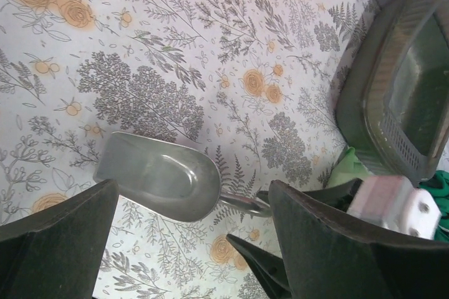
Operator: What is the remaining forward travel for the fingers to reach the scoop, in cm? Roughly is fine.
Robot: 10 centimeters.
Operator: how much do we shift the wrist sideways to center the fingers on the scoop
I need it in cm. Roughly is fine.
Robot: 4 centimeters left.
